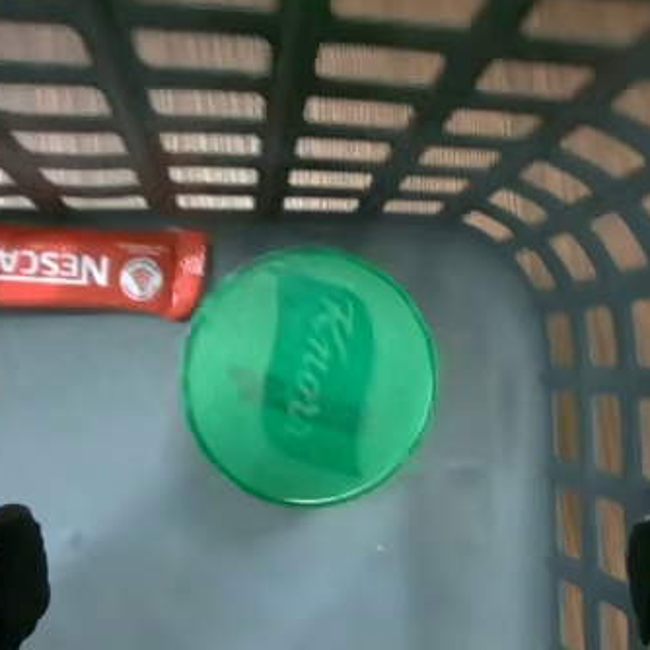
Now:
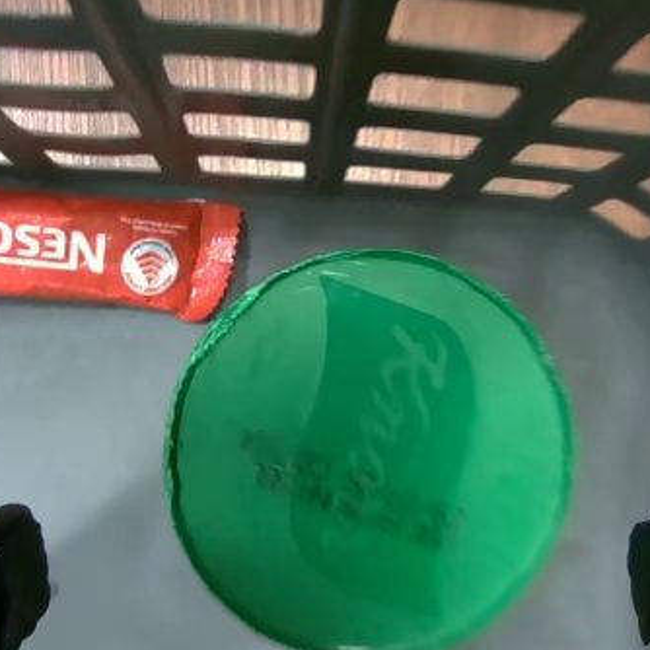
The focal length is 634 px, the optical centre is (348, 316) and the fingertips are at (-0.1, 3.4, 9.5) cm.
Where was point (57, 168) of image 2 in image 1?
[69, 210]
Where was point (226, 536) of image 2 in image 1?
[222, 433]
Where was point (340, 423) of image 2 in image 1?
[290, 358]
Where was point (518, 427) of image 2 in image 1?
[402, 354]
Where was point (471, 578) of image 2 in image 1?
[379, 452]
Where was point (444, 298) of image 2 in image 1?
[351, 277]
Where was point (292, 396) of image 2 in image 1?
[258, 343]
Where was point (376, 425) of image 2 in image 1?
[313, 358]
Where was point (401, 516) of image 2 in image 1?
[332, 415]
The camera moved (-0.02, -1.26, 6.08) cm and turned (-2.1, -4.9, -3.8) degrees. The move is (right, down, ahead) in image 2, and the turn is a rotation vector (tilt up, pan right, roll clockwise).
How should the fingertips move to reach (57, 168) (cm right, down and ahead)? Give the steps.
Same point in image 1: (69, 210)
Lens distortion: small
Corrected for the turn = (69, 210) rotated by (2.1, 4.9, 3.8) degrees = (138, 174)
Parallax in x = 138 - 57 = 81 px
Pixels from centre = 138 - 348 = -210 px
Depth = (focal length * move right - pixels from centre * move ahead) / parallax = (634 * (-0.02) - (-210) * 6.08) / 81 = (-12.68 - (-1276.8)) / 81 = 1264.12 / 81 = 15.6 cm
Right of the camera = (x - centre x) * depth / focal length = (57 - 348) * 15.6 / 634 = -7.2 cm
Down from the camera = (y - centre y) * depth / focal length = (168 - 316) * 15.6 / 634 = -3.6 cm
Offset = (right, down, depth) - fingertips = (-7.2, -3.6, 15.6) - (-0.1, 3.4, 9.5) = (-7.1, -7.0, 6.1) cm
Between the fingers? no
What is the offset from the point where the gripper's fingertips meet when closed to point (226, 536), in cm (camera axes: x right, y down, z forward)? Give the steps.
Same point in image 1: (222, 433)
Lens distortion: small
Corrected for the turn = (222, 433) rotated by (2.1, 4.9, 3.8) degrees = (272, 401)
Parallax in y = 401 - 536 = -135 px
Pixels from centre = 401 - 316 = 85 px
Depth = (focal length * move down - pixels from centre * move ahead) / parallax = (634 * (-1.26) - 85 * 6.08) / (-135) = (-798.84 - 516.8) / (-135) = -1315.64 / (-135) = 9.7 cm
Right of the camera = (x - centre x) * depth / focal length = (226 - 348) * 9.7 / 634 = -1.9 cm
Down from the camera = (y - centre y) * depth / focal length = (536 - 316) * 9.7 / 634 = 3.4 cm
Offset = (right, down, depth) - fingertips = (-1.9, 3.4, 9.7) - (-0.1, 3.4, 9.5) = (-1.8, 0.0, 0.2) cm
Between the fingers? yes
